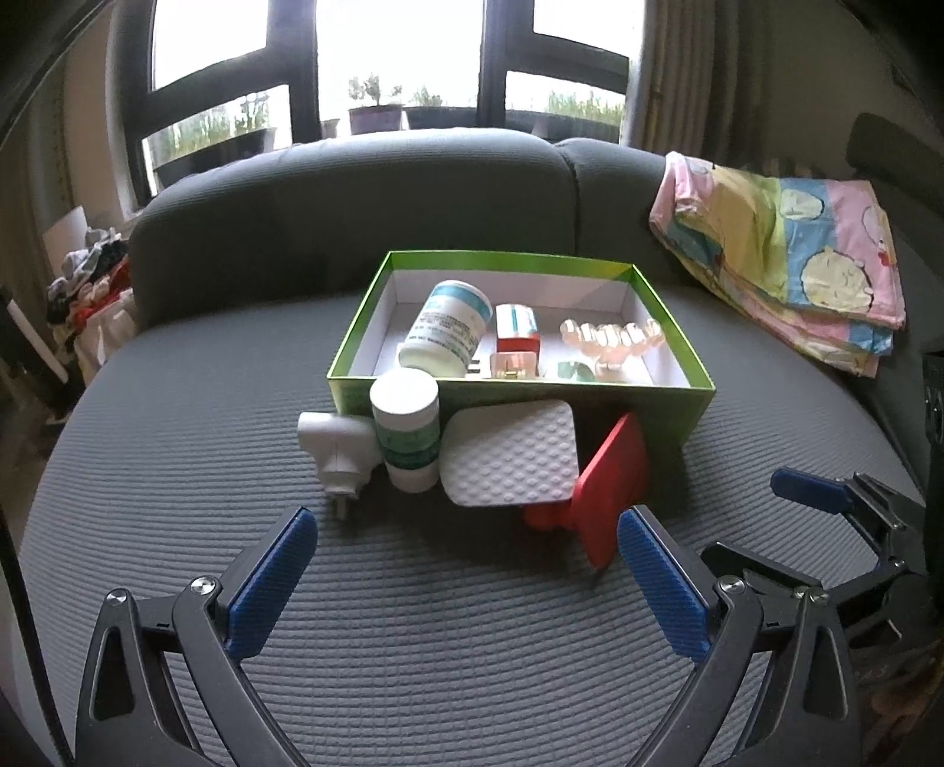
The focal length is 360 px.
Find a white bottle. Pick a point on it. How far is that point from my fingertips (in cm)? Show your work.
Where the fingertips would meet: pixel (468, 497), depth ≈ 13.1 cm
White bottle: pixel (441, 344), depth ≈ 25.0 cm
Ahead = object depth - fingertip depth = 25.0 - 13.1 = 11.9 cm
Right of the fingertips ≈ -1.9 cm
Down from the fingertips ≈ -7.5 cm
Straight-line distance = sqrt(ahead^2 + right^2 + down^2) = sqrt(11.9^2 + (-1.9)^2 + (-7.5)^2) = 14.2 cm
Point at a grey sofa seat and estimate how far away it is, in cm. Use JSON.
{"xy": [437, 632], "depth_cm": 17.7}
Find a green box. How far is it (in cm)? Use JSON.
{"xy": [595, 291], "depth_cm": 39.5}
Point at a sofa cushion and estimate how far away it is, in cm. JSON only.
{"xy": [306, 219], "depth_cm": 44.2}
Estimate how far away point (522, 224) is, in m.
0.50
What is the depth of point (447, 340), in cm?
25.1
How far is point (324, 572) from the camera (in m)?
0.20
